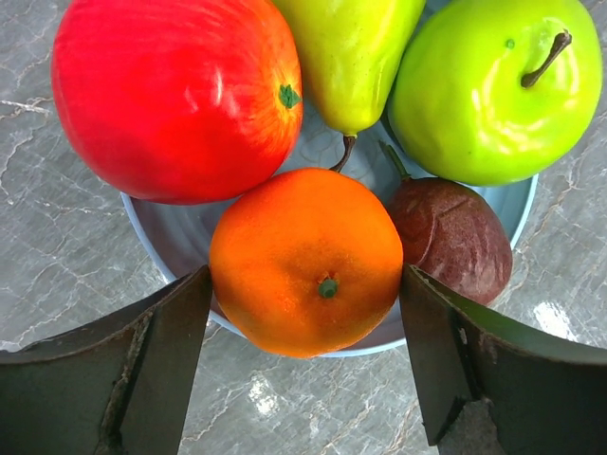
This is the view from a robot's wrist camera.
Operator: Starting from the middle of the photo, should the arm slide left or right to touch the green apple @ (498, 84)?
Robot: right
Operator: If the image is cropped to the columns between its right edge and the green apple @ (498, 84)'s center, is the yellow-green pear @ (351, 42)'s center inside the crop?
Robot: no
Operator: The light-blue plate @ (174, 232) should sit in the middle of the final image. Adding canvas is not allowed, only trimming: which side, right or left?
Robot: right
